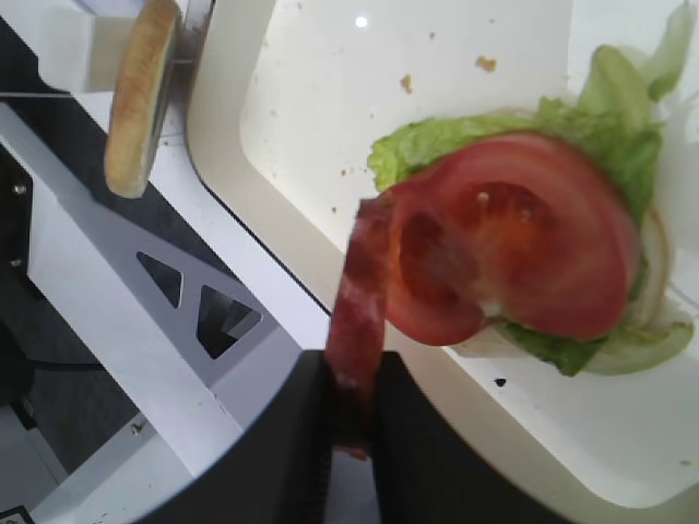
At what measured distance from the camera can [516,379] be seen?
20.6 cm

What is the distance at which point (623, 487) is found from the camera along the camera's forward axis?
0.629 ft

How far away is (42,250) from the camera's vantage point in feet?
1.302

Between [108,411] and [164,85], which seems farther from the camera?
[108,411]

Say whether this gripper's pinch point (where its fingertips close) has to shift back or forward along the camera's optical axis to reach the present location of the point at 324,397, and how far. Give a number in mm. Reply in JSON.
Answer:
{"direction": "back", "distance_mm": 21}

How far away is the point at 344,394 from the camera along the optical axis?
10.4 cm

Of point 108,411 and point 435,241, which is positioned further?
point 108,411

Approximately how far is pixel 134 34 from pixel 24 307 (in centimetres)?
256.6

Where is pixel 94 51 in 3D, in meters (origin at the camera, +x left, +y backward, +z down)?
(0.119, -0.248, -0.089)

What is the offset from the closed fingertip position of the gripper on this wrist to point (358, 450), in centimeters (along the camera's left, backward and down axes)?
(-0.1, 1.2, 0.8)

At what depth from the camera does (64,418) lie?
252.4 centimetres

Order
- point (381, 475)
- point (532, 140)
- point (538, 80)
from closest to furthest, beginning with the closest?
point (381, 475) < point (532, 140) < point (538, 80)

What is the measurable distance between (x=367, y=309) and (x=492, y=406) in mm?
128

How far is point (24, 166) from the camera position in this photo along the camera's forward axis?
36.7 cm

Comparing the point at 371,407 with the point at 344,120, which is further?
the point at 344,120

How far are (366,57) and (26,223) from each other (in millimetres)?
303

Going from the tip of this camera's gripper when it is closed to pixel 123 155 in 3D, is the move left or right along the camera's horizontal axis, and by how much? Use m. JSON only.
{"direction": "left", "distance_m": 0.090}

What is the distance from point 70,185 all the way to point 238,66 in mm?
200

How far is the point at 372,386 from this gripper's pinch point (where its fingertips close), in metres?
0.016

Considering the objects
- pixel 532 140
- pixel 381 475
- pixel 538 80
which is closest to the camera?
pixel 381 475

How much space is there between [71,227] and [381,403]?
0.346 m

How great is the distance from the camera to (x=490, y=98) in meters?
0.181

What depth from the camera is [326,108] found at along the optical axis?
0.227 metres

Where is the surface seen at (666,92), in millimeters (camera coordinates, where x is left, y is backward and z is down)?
(-88, -150, -43)

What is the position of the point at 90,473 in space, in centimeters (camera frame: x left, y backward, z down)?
(26.8, -54.9, 23.3)

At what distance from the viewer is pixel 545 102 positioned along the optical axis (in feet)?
0.528

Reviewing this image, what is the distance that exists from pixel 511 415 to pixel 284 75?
171 millimetres
